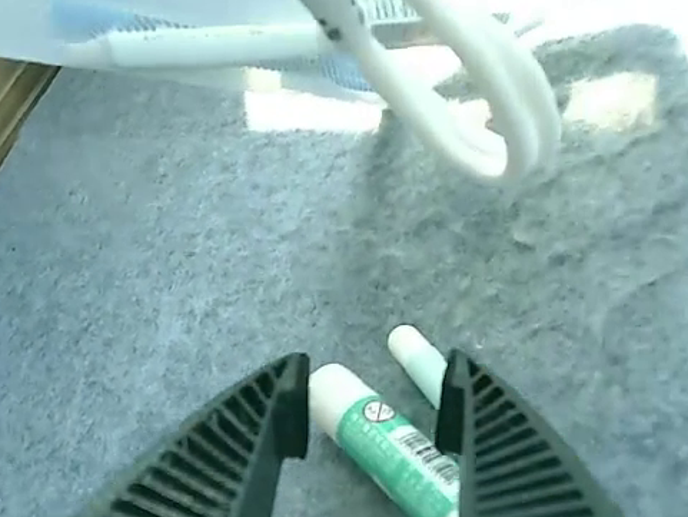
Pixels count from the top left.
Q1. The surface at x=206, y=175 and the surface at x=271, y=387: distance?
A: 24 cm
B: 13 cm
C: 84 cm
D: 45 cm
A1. A

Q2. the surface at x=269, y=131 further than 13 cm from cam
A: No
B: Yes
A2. B

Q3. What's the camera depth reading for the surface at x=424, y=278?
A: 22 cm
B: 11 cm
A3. A

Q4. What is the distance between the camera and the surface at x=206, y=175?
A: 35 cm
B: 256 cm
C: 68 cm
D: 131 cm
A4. A

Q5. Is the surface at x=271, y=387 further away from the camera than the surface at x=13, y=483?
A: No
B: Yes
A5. A

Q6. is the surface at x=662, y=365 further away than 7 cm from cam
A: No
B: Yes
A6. B

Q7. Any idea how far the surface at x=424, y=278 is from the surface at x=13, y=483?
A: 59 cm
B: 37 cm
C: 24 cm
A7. C

